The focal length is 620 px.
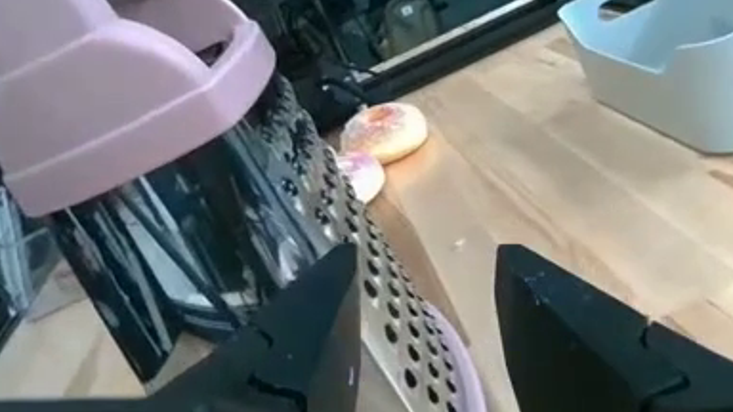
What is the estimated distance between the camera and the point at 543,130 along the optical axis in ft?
1.708

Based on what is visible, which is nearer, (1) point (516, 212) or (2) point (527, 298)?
(2) point (527, 298)

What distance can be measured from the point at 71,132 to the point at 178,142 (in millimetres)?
30

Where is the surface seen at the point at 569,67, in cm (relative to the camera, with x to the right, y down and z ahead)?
(20.6, -14.0, 61.5)

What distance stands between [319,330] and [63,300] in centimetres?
66.4

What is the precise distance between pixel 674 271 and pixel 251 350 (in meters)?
0.311

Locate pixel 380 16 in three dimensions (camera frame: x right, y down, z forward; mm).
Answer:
(87, -1129, 3615)

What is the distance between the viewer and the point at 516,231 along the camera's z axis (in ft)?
1.361

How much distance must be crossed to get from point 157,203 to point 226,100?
0.126 feet

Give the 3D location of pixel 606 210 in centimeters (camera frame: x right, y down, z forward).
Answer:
(15.3, 0.3, 39.4)

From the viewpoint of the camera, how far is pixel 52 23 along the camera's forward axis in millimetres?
166

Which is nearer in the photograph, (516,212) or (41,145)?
(41,145)

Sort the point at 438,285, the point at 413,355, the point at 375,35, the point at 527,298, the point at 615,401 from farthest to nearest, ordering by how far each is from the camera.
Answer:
the point at 375,35 → the point at 438,285 → the point at 413,355 → the point at 527,298 → the point at 615,401

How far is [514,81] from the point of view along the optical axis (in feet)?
2.110

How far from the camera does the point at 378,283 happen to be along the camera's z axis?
24.2 centimetres

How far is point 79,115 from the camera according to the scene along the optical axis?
0.578 ft

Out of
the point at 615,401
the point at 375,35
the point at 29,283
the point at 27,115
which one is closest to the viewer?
the point at 615,401

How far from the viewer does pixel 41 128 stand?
17.9 cm

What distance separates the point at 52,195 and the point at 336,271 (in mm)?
131

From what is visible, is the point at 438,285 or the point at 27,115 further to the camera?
the point at 438,285

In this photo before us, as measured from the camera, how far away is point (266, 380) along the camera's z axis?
2.48 inches

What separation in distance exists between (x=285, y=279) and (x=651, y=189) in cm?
28.5

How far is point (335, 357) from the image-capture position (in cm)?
7.7
